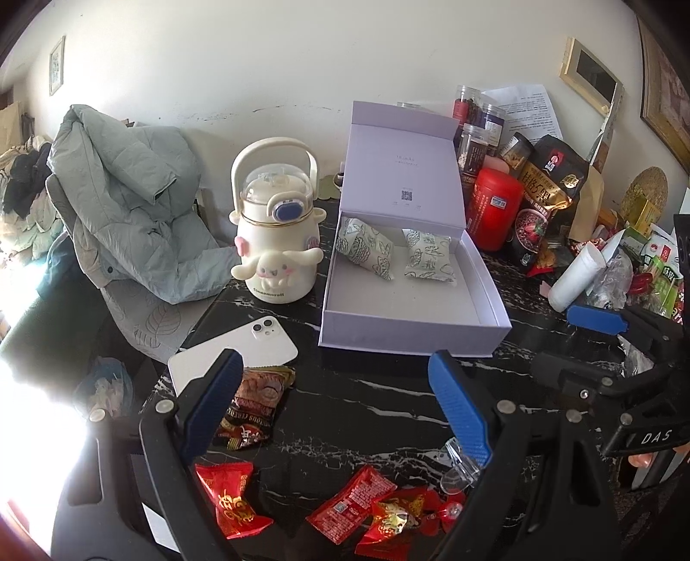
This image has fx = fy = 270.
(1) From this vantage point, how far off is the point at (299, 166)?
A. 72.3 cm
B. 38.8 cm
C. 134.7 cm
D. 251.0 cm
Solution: A
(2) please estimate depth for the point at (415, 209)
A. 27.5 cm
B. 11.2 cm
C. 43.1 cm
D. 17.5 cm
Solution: C
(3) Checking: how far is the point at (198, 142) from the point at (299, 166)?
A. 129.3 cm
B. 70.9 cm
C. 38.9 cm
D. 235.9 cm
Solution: C
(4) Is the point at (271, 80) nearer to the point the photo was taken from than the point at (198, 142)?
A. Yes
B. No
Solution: A
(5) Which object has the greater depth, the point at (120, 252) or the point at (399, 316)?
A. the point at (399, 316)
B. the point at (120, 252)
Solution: B
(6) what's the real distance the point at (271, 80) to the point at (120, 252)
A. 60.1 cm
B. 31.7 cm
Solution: A
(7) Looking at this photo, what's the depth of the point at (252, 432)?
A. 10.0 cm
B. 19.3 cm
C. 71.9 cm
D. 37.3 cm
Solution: B
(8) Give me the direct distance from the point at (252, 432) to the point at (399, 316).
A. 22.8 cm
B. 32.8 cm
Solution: A
